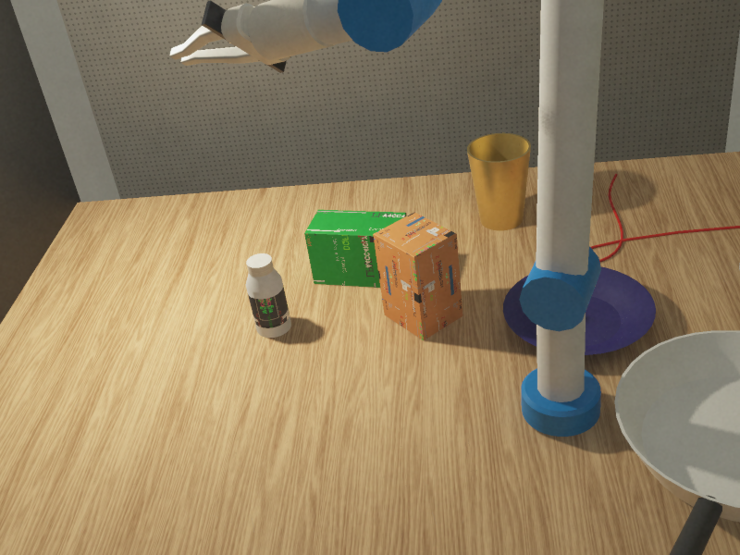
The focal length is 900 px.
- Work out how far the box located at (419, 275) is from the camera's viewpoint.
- 99.9 centimeters from the camera.
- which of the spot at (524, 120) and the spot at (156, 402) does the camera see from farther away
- the spot at (524, 120)
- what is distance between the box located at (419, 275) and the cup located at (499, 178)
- approx 23.8 centimeters
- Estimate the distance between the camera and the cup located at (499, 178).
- I'd estimate 116.5 centimeters.
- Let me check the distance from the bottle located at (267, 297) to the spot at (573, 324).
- Around 38.9 centimeters, point to point.
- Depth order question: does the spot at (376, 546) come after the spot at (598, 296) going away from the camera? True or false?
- False
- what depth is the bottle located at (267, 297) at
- Estimated at 105.6 centimeters.
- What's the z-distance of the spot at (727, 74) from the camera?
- The depth is 146.4 centimeters.
